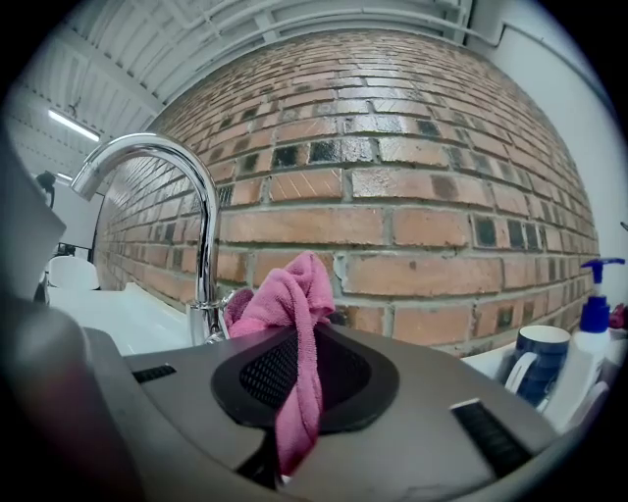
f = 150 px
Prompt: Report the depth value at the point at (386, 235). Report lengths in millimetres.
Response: 170 mm.

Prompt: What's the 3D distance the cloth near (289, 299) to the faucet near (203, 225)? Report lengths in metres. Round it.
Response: 0.12 m.

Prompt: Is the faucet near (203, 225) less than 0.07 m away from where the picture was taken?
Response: No.

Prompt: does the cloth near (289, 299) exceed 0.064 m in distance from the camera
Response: Yes.

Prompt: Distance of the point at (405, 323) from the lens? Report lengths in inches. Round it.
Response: 6 in.

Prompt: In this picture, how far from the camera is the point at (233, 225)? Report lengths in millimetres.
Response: 227 mm.

